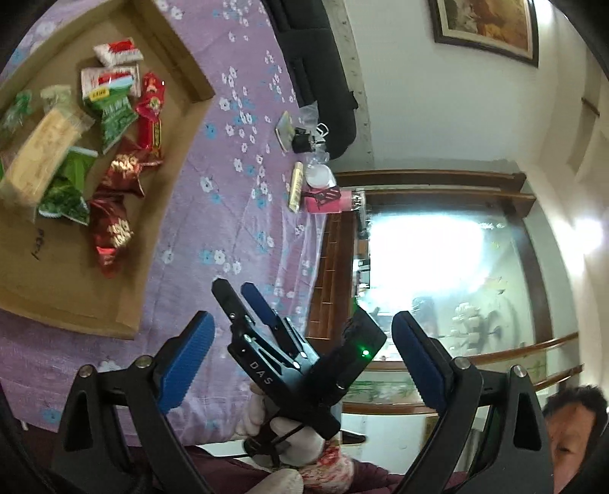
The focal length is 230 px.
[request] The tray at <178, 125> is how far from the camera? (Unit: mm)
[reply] 234 millimetres
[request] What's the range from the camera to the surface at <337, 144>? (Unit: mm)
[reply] 1645 millimetres
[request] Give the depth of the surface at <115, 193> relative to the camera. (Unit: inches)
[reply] 6.1 inches
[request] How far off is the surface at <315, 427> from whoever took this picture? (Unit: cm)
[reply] 15.5 centimetres
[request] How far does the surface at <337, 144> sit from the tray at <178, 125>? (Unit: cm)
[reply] 161.2 centimetres
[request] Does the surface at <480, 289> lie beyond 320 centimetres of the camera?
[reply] no
